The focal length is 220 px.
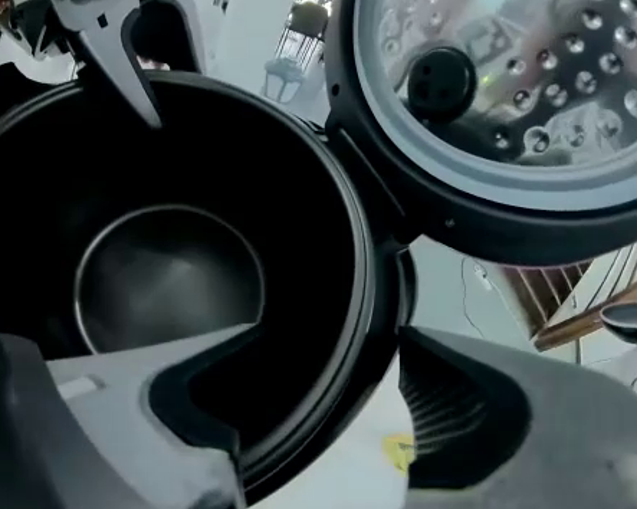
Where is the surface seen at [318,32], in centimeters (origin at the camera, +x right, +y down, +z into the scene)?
(-3.9, -260.4, 177.3)

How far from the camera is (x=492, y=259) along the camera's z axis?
3.79 inches

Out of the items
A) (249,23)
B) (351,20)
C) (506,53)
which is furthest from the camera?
(249,23)

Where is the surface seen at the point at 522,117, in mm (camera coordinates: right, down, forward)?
(98, -61, 65)

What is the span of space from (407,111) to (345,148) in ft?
0.191

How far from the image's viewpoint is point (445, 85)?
0.294ft

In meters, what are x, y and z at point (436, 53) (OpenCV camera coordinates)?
(0.070, -0.116, 0.084)

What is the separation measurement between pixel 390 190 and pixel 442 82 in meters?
0.077

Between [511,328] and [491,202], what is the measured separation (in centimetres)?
203.6

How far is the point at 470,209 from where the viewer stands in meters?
0.097

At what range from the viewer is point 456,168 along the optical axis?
102 mm

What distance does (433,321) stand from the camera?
1.108m

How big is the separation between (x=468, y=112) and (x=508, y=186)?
0.046 meters

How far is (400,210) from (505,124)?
8.3 cm

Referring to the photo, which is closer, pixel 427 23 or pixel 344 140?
pixel 427 23

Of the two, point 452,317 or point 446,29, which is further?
point 452,317

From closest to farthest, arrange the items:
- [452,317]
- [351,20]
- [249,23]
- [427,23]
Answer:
[427,23]
[351,20]
[249,23]
[452,317]

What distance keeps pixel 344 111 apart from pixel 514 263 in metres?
0.157

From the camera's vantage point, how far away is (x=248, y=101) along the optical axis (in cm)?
13.9

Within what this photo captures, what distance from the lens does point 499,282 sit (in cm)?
156.0

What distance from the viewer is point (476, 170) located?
0.304ft

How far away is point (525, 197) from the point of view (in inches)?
2.94
